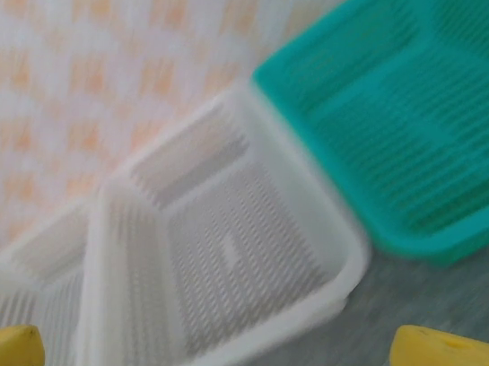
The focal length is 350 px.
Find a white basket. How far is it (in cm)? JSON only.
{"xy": [231, 248], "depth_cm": 43.8}
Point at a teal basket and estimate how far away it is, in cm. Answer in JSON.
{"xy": [386, 89], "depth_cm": 45.4}
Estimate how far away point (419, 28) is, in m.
0.457
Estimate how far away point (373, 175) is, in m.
0.391
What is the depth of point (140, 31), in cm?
45.6
